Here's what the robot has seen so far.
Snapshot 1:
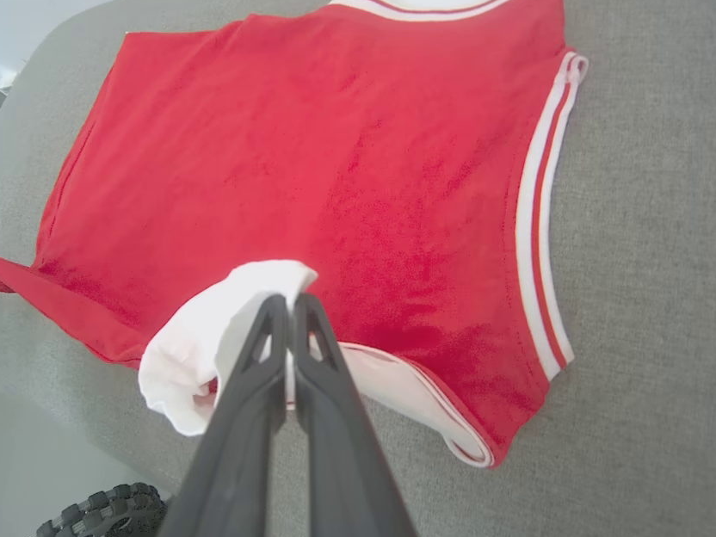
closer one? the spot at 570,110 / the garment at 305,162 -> The spot at 570,110.
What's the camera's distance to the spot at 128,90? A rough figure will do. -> Roughly 39 centimetres.
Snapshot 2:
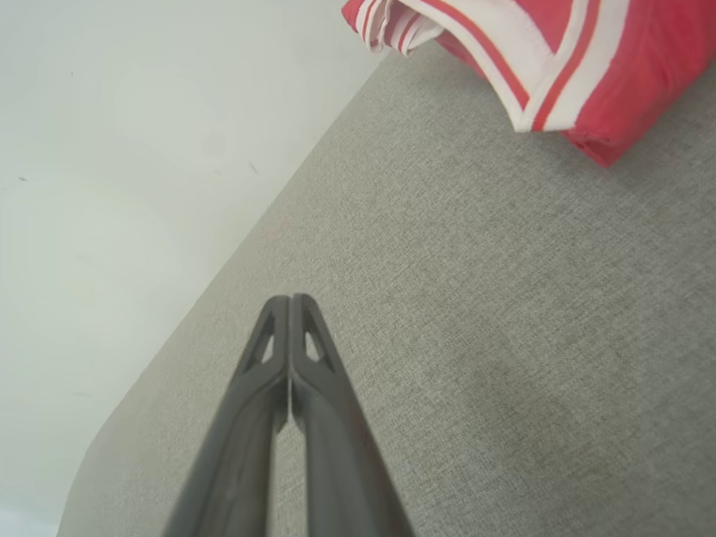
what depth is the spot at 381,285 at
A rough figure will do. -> Roughly 25 centimetres.
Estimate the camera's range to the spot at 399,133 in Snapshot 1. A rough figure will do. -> Roughly 27 centimetres.
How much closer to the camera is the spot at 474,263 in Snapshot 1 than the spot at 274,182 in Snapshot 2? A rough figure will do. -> 36 centimetres.
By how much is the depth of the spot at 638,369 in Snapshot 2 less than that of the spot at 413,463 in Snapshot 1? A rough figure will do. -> 7 centimetres.
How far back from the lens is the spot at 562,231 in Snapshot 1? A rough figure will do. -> Roughly 22 centimetres.
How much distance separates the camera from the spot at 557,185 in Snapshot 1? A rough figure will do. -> Roughly 23 centimetres.
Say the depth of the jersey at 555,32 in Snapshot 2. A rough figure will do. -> Roughly 16 centimetres.
